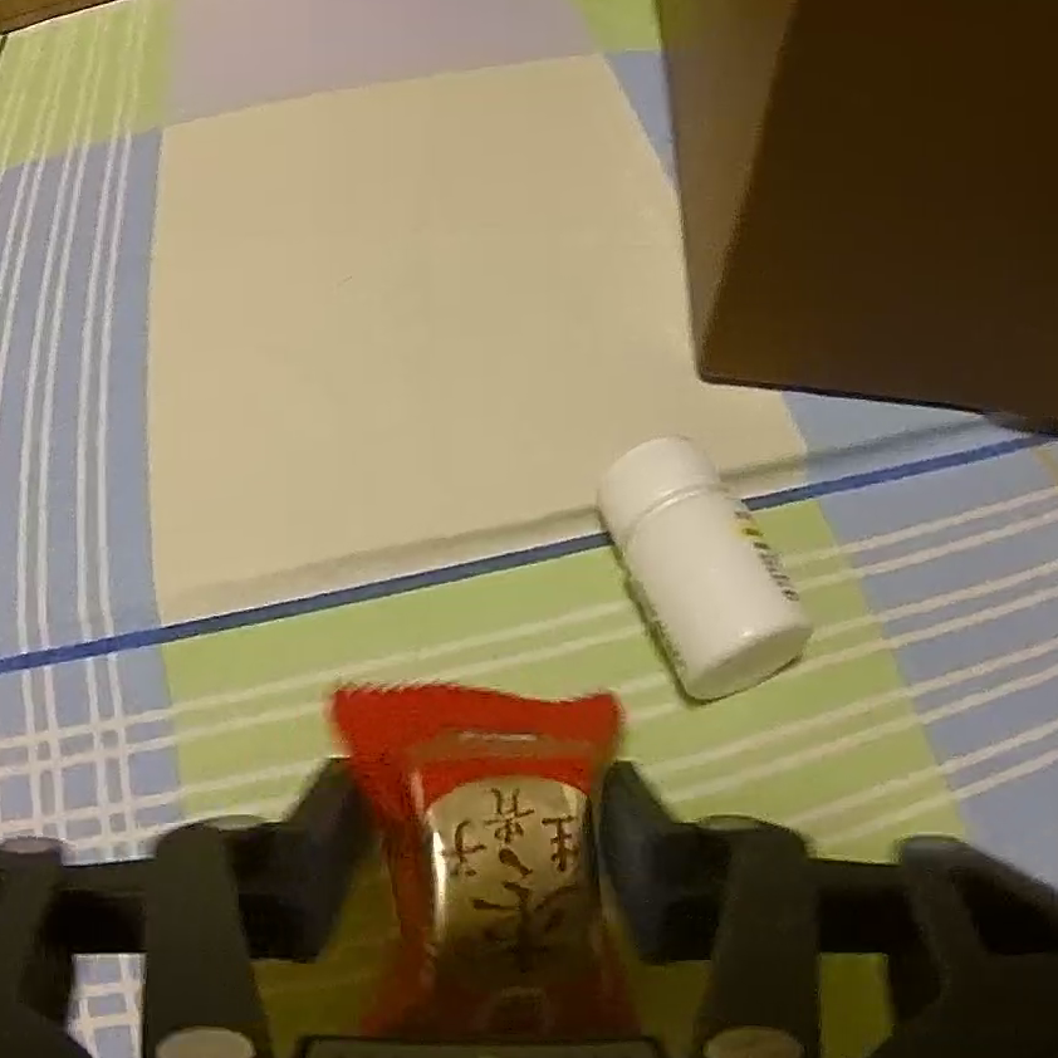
Quick check: is the white bottle narrow enough for fingers that open to 0.05 meters?

Yes

To put the red snack packet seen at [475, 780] where the white bottle is, should it go right or left in the photo?

Right

Direction in the image for moving the red snack packet to the white bottle? Answer up or down.

Up

